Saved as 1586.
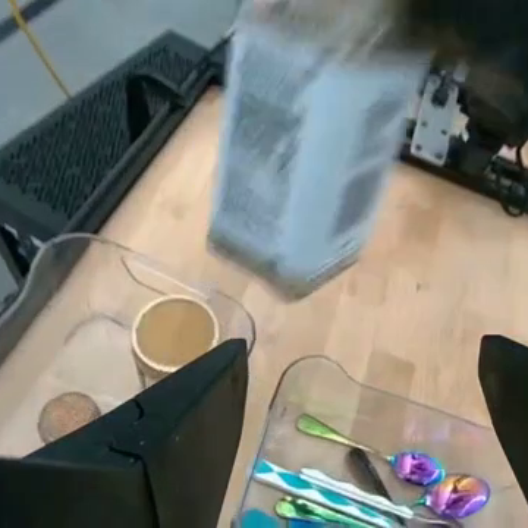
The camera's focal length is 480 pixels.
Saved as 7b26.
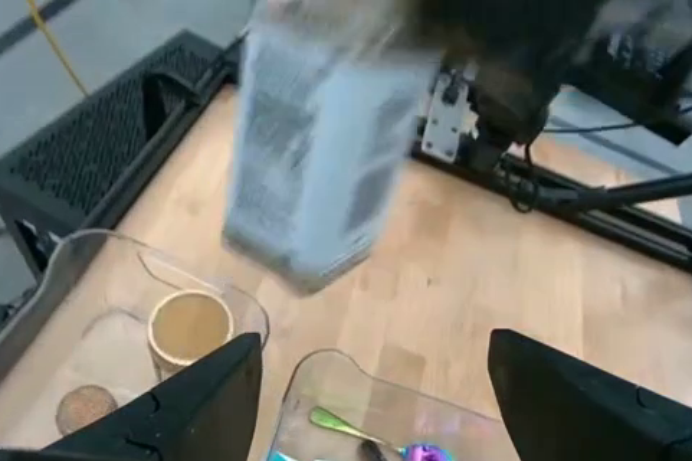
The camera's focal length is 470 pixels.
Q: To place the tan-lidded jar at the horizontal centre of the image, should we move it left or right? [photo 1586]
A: Right.
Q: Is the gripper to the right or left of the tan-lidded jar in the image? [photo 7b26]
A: Right.
